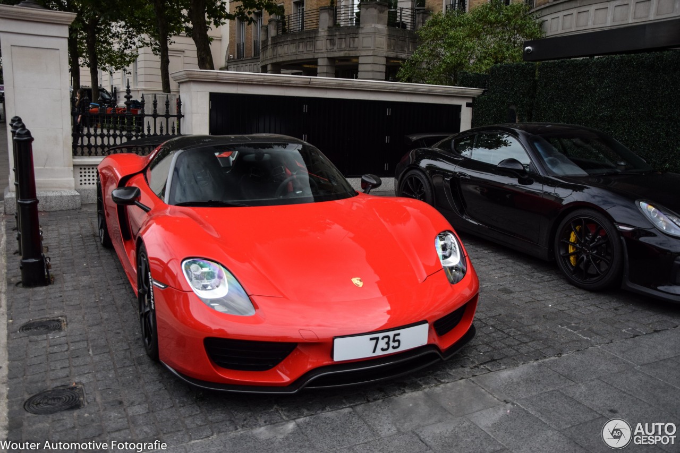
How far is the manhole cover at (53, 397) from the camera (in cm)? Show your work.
Edge pixels: (23, 406), (83, 394)
Real size ≈ 33.8 cm
Apparent size = sqrt((83 - 23)^2 + (406 - 394)^2) = 61 px
Focal length ≈ 590 px
Distance = focal length * real size / apparent size = 590 * 33.8 / 61 = 326.9 cm
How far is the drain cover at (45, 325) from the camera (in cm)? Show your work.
Edge pixels: (18, 330), (65, 323)
Real size ≈ 34.6 cm
Apparent size = sqrt((65 - 18)^2 + (330 - 323)^2) = 48 px
Distance = focal length * real size / apparent size = 590 * 34.6 / 48 = 425.3 cm
